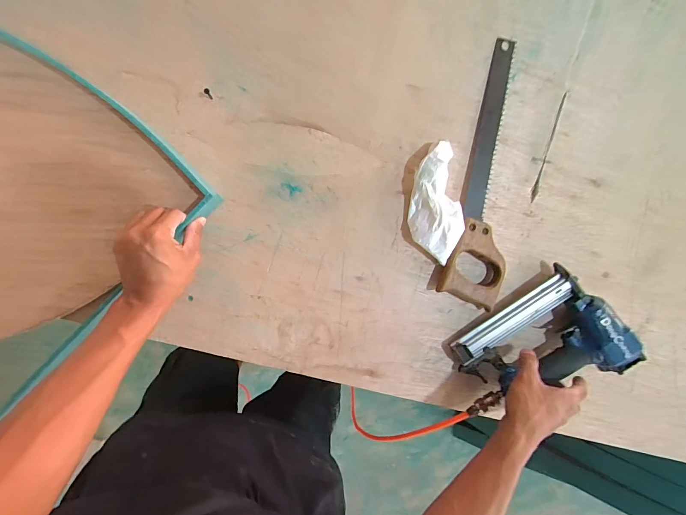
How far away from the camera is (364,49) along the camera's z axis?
1.569 feet

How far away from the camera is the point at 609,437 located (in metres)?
0.52

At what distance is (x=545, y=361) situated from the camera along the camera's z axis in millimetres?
524

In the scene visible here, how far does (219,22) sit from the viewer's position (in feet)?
1.51

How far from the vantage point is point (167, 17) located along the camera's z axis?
45.7cm

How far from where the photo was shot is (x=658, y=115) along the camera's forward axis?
514 millimetres

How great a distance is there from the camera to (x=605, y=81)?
0.51 meters

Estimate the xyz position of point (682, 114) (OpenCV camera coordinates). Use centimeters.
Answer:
(51.3, -21.5, 51.2)

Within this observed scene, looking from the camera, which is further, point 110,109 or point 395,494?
point 395,494

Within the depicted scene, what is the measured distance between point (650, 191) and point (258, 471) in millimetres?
697

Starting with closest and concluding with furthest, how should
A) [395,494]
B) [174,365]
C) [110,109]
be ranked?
[110,109]
[174,365]
[395,494]

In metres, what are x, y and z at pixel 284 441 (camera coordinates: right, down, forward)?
(-0.087, 0.274, 0.503)

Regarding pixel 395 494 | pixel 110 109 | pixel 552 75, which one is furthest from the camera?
pixel 395 494

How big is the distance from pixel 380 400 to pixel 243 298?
1.04m

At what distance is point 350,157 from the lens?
1.595 feet

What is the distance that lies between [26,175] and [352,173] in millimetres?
428

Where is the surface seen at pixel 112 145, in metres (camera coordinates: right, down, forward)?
(-0.304, -0.148, 0.447)

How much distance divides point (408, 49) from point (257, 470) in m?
0.60

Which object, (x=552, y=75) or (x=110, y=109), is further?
(x=552, y=75)

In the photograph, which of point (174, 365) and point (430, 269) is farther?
point (174, 365)

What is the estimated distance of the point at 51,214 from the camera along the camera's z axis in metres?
0.45

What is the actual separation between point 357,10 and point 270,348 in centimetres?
49.4

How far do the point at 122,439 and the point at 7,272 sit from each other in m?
0.27
